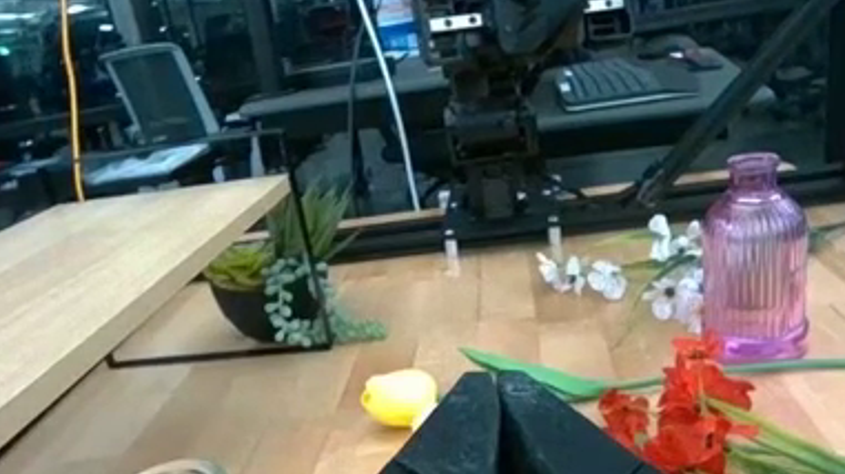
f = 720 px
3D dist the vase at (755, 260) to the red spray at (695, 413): 13 cm.
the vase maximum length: 13 cm.
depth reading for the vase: 44 cm.
